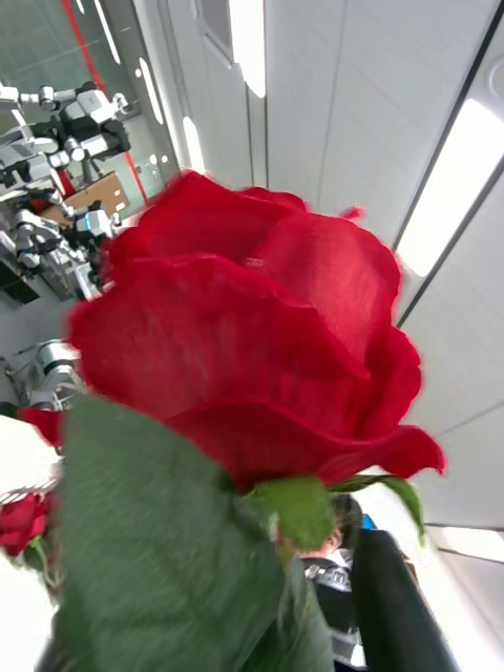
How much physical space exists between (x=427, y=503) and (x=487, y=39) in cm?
475.6

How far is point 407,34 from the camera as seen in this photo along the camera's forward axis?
6.641 feet

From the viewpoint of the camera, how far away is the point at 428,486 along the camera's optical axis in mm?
4670

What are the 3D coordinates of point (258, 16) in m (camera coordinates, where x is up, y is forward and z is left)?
(2.370, 3.010, -0.068)

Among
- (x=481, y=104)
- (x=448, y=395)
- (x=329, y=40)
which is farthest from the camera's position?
(x=448, y=395)

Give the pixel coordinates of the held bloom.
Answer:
[240,336]

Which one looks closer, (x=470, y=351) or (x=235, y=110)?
(x=470, y=351)

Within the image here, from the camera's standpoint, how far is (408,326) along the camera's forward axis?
3.400m

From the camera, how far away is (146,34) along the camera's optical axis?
5243mm

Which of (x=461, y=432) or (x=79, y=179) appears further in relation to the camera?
(x=79, y=179)

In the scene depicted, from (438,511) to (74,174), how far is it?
6383mm

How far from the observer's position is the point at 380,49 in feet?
7.311

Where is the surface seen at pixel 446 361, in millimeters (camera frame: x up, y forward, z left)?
(-198, 3180, -1528)

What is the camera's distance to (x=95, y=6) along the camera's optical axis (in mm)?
5083

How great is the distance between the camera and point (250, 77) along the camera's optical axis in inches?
140.82

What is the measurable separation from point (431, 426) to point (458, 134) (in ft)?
9.048

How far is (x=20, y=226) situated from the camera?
3334 millimetres

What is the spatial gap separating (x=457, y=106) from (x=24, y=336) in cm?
338.4
